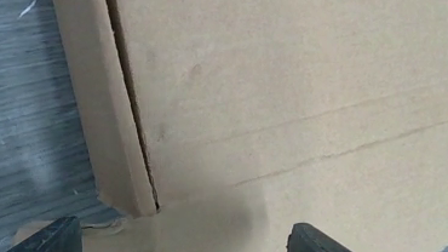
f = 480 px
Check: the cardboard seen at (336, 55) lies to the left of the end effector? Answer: no
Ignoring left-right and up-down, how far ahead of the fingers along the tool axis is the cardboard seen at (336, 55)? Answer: about 0.060 m
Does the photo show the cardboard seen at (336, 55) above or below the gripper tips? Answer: above
